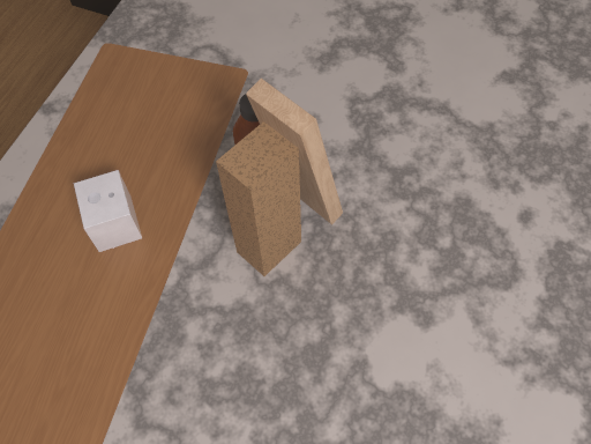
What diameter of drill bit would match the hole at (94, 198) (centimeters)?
Around 1.5 cm
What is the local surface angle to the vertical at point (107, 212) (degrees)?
Around 90 degrees
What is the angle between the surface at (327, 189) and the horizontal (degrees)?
Around 89 degrees
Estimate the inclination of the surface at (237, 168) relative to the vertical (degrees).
Around 89 degrees
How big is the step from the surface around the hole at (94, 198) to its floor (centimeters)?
Around 0.6 cm
